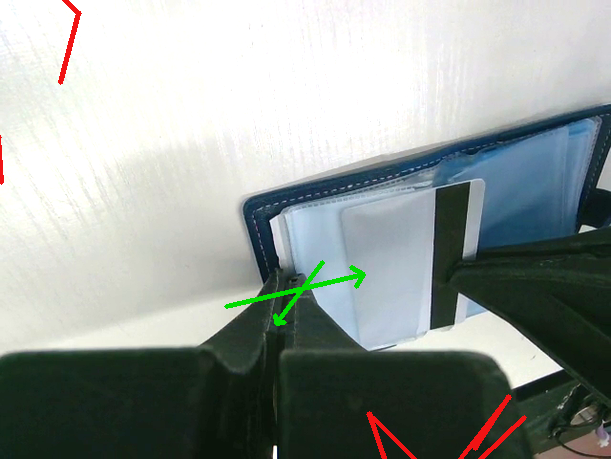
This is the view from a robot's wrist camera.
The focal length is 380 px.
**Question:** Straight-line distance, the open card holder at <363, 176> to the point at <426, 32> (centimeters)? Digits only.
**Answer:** 4.9

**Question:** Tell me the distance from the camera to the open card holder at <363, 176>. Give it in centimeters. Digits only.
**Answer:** 13.4

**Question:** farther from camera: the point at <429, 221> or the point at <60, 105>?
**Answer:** point at <429, 221>

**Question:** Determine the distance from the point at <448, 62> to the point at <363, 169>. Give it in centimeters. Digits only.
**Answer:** 4.4

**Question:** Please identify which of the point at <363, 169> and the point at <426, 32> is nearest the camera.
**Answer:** point at <426, 32>

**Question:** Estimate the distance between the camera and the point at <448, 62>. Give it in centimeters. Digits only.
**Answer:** 12.1

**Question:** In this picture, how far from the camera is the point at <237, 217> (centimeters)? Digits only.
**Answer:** 13.0

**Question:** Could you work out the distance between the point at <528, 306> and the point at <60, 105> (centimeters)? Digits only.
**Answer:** 16.7

